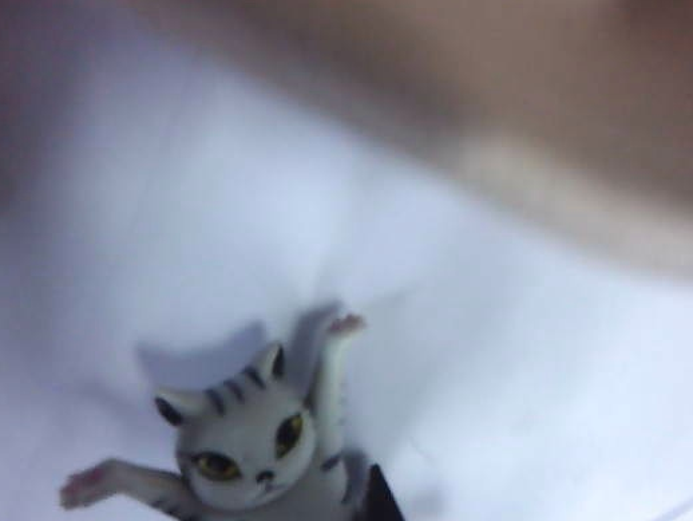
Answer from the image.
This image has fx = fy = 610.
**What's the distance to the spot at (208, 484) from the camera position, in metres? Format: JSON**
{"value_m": 0.090}

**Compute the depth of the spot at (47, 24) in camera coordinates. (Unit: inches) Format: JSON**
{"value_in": 3.2}

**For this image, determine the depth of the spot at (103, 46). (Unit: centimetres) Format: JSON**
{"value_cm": 8.3}

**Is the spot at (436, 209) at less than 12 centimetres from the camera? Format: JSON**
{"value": true}

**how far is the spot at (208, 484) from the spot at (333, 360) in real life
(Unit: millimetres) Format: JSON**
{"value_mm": 25}

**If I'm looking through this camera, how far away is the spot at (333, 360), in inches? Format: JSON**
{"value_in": 3.8}

